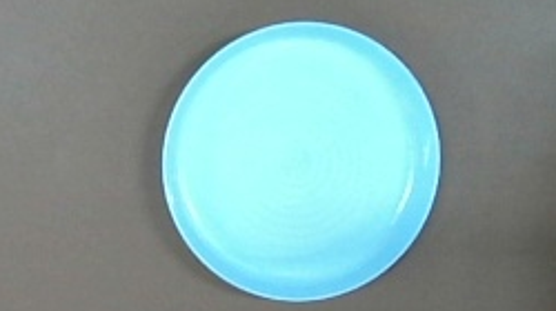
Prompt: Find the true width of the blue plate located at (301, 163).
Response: 18.4 centimeters

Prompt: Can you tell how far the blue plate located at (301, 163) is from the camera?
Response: 58.5 centimeters

